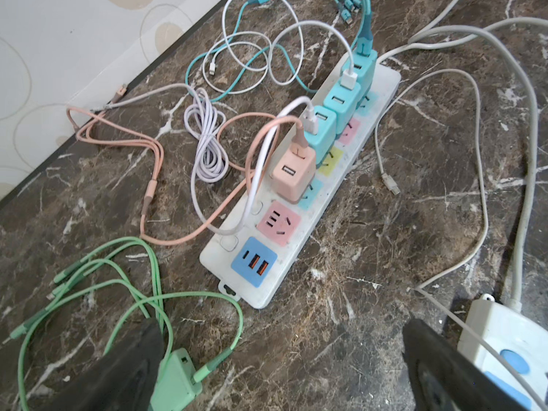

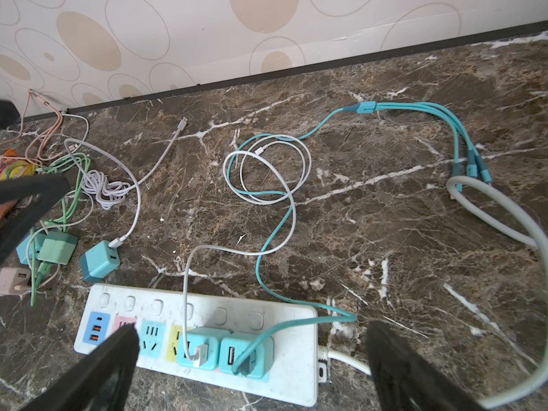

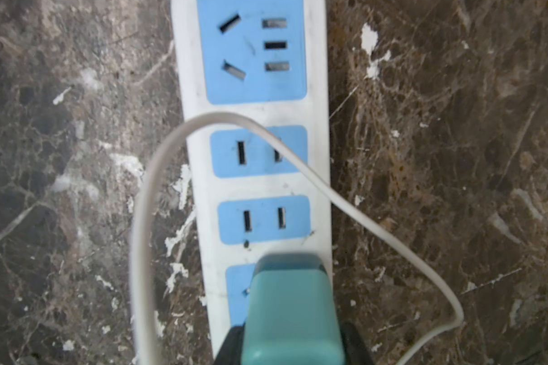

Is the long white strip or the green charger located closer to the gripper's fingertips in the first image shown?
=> the long white strip
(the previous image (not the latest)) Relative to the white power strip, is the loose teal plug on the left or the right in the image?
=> left
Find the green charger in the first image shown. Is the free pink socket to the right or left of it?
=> right
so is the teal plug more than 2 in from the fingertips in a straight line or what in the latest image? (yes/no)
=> no
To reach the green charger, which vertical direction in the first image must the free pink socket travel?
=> down
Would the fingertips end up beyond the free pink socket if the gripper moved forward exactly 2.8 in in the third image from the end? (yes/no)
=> no
